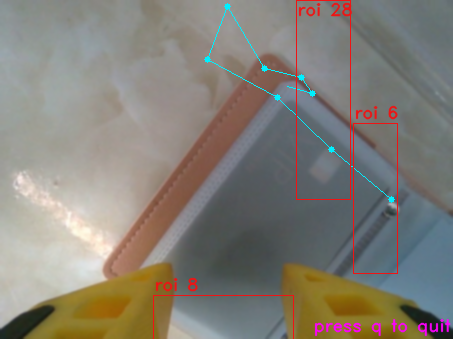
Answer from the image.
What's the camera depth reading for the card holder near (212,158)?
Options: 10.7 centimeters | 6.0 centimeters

10.7 centimeters

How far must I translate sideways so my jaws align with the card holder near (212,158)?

left by 0.6 centimeters

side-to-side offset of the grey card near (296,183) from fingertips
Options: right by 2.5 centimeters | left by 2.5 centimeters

right by 2.5 centimeters

